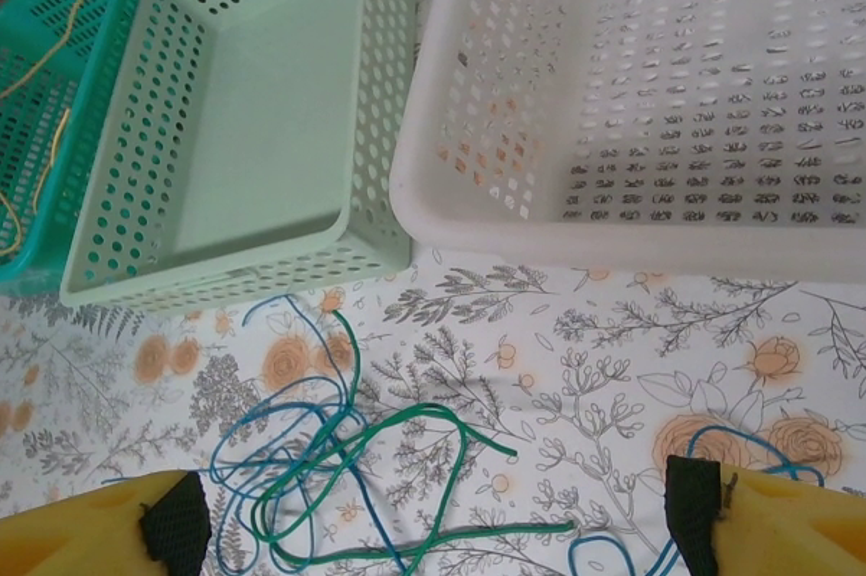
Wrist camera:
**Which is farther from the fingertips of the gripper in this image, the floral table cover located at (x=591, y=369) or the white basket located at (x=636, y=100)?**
white basket

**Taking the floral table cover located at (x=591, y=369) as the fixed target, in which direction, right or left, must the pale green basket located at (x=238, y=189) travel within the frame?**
right

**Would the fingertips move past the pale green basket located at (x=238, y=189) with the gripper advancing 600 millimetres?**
yep

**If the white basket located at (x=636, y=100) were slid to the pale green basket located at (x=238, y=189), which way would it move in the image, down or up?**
down

